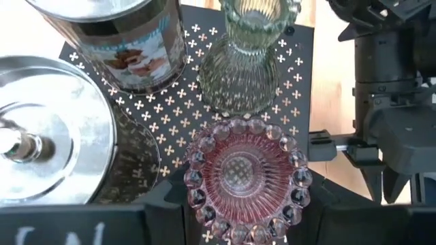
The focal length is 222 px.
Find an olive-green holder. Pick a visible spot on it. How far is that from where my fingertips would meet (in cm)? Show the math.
Where the fingertips would meet: at (240, 163), depth ≈ 11.0 cm
Olive-green holder: at (247, 58), depth ≈ 13.8 cm
Ahead = object depth - fingertip depth = 13.8 - 11.0 = 2.8 cm
Right of the fingertips ≈ 0.7 cm
Down from the fingertips ≈ -6.1 cm
Distance = sqrt(ahead^2 + right^2 + down^2) = sqrt(2.8^2 + 0.7^2 + (-6.1)^2) = 6.7 cm
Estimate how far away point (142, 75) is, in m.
0.152
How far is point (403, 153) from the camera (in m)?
0.178
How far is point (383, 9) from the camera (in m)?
0.189
